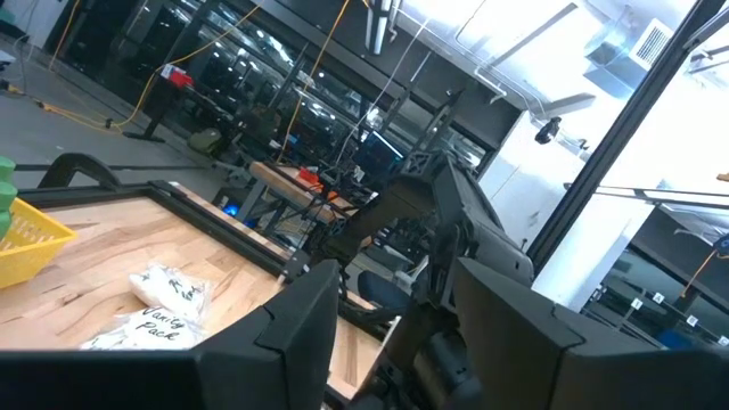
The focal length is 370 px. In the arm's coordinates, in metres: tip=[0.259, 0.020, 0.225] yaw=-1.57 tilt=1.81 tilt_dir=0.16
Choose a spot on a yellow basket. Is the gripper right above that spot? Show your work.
Yellow basket: at (34, 251)
Going straight down, the gripper lands: below the image
Error right in the image ≈ -0.241 m
Error up in the image ≈ 0.219 m
Image right, in the arm's axes = (cos(yaw), sin(yaw)) = (cos(-1.57), sin(-1.57)) = (0.001, -1.000)
Image up, in the arm's axes = (-sin(yaw), cos(yaw)) = (1.000, 0.001)
Move = error right × image right + error up × image up = -0.241 × (0.001, -1.000) + 0.219 × (1.000, 0.001) = (0.219, 0.241) m
New position = tip + move = (0.259, 0.020) + (0.219, 0.241) = (0.478, 0.261) m
Length of the move = √(0.219² + 0.241²) = 0.326 m
Lined up (within 0.02 m)? 0.326 ≥ 0.02, so no
